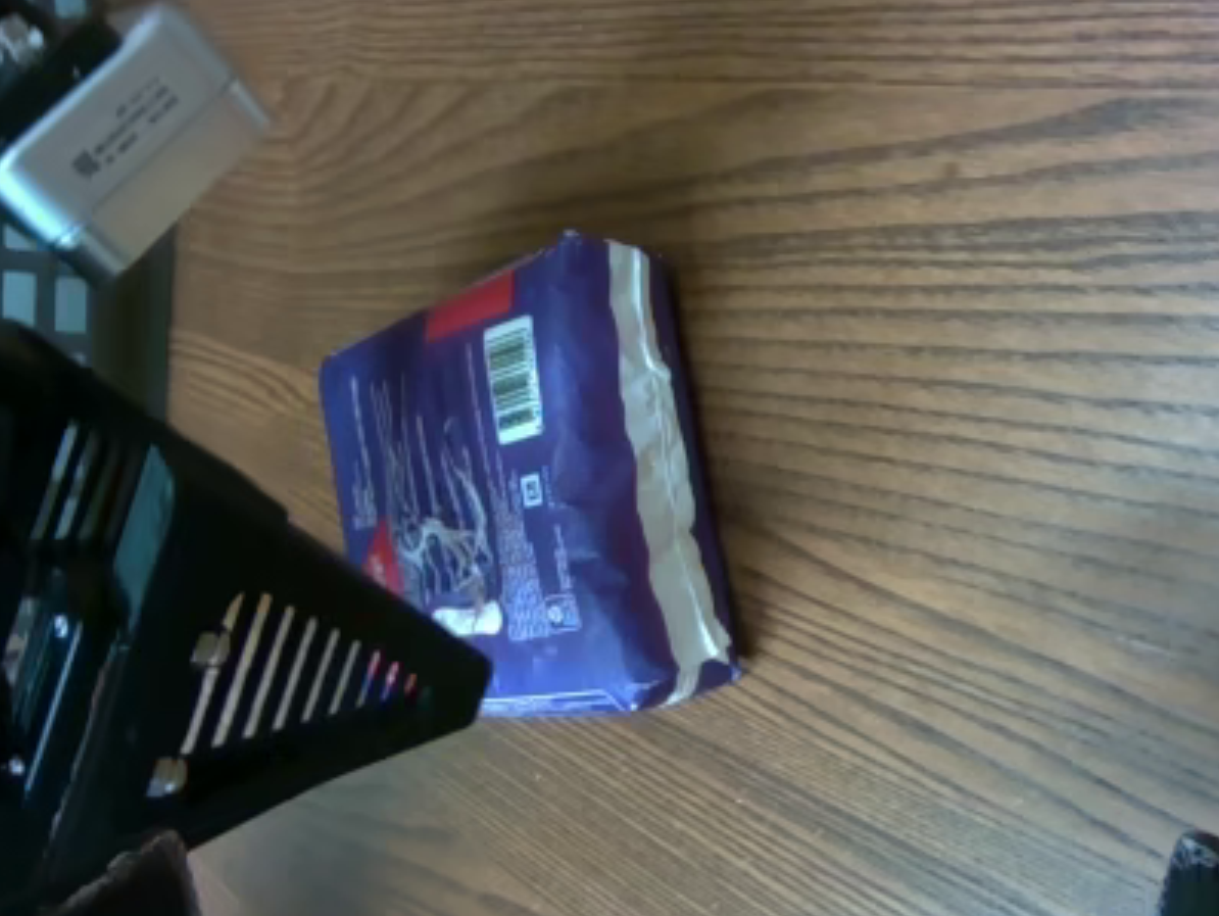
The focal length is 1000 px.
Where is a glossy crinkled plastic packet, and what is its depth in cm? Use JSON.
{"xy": [528, 516], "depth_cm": 26.9}
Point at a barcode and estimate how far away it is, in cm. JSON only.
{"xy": [506, 341], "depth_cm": 27.0}
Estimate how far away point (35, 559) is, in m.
0.147
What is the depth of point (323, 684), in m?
0.166
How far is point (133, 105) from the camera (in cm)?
15.5
